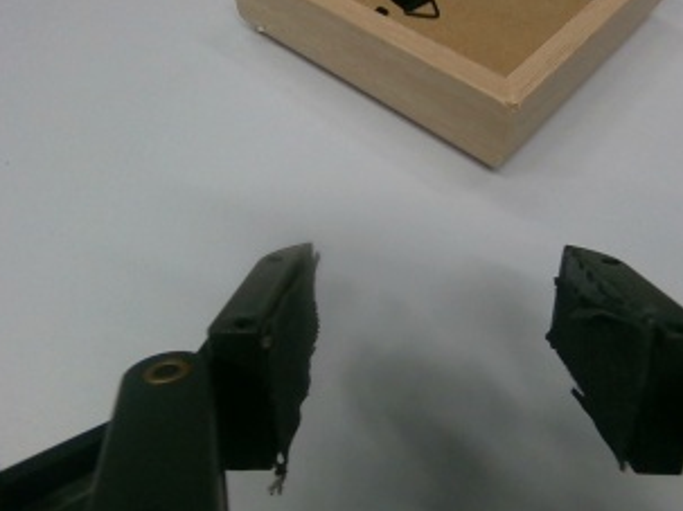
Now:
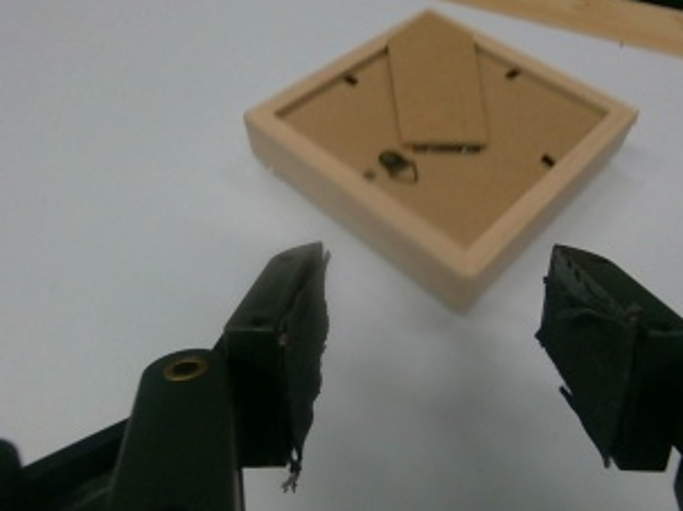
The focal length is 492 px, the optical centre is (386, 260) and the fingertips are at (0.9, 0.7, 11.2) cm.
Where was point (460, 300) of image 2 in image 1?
[497, 147]
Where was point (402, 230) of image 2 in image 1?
[425, 62]
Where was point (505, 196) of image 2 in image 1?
[544, 27]
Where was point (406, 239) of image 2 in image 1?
[431, 73]
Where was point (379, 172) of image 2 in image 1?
[393, 8]
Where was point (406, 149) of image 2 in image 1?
out of view
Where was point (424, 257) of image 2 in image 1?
[454, 93]
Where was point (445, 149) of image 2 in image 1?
out of view
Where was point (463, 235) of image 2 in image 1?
[499, 65]
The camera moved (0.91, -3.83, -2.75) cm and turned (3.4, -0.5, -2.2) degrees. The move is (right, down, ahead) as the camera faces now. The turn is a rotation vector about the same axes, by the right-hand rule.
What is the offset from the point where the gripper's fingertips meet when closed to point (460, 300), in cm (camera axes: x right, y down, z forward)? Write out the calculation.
Match in image 1: (497, 147)
Lens distortion: small
With the camera's turn undone = (497, 147) rotated by (-3.4, 0.5, 2.2) degrees = (504, 182)
Disparity in y = 182 − 300 = -118 px
Pixels from centre = 182 − 260 = -78 px
Depth = (focal length × move down − pixels from centre × move ahead) / disparity = (492 × (-3.83) − (-78) × (-2.75)) / (-118) = (-1884.36 − 214.5) / (-118) = -2098.86 / (-118) = 17.8 cm
Right of the camera = (x − centre x) × depth / focal length = (460 − 386) × 17.8 / 492 = 2.7 cm
Down from the camera = (y − centre y) × depth / focal length = (300 − 260) × 17.8 / 492 = 1.4 cm
Offset = (right, down, depth) − fingertips = (2.7, 1.4, 17.8) − (0.9, 0.7, 11.2) = (1.8, 0.7, 6.6) cm
Between the fingers? no
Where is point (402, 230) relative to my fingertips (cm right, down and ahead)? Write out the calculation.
Match in image 1: (425, 62)
Lens distortion: small
With the camera's turn undone = (425, 62) rotated by (-3.4, 0.5, 2.2) degrees = (435, 97)
Disparity in y = 97 − 230 = -133 px
Pixels from centre = 97 − 260 = -163 px
Depth = (focal length × move down − pixels from centre × move ahead) / disparity = (492 × (-3.83) − (-163) × (-2.75)) / (-133) = (-1884.36 − 448.25) / (-133) = -2332.61 / (-133) = 17.5 cm
Right of the camera = (x − centre x) × depth / focal length = (402 − 386) × 17.5 / 492 = 0.6 cm
Down from the camera = (y − centre y) × depth / focal length = (230 − 260) × 17.5 / 492 = -1.1 cm
Offset = (right, down, depth) − fingertips = (0.6, -1.1, 17.5) − (0.9, 0.7, 11.2) = (-0.3, -1.8, 6.3) cm
Between the fingers? no
